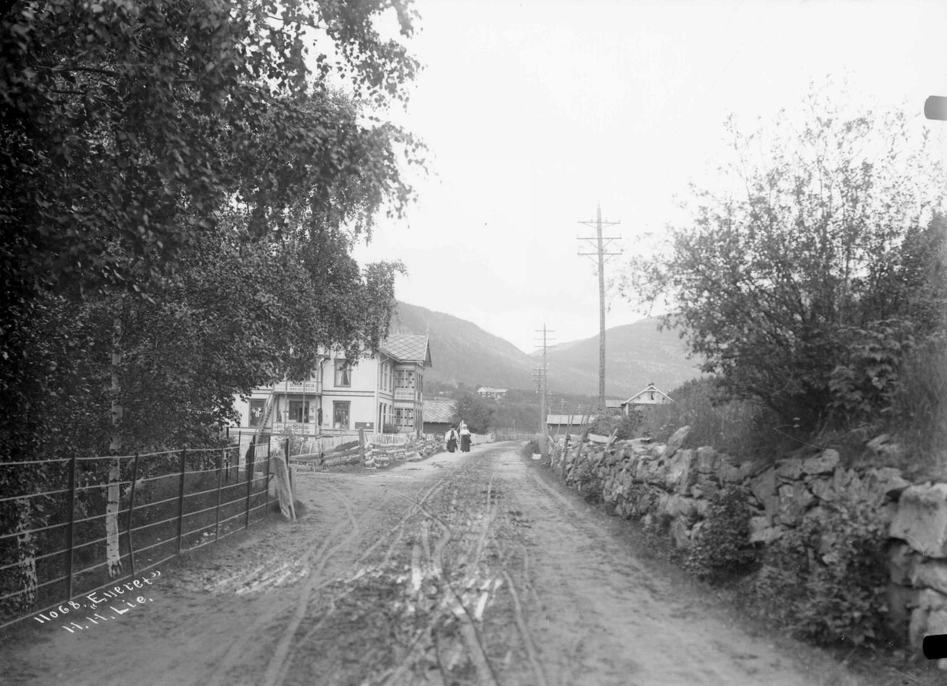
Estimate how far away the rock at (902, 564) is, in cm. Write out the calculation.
Opposite edges: (904, 543), (904, 586)
Real span ~ 30.5 cm
Apparent span = 586 - 543 = 43 px
Focal length ~ 780 px
Distance = focal length * real span / apparent span = 780 * 30.5 / 43 = 553.3 cm
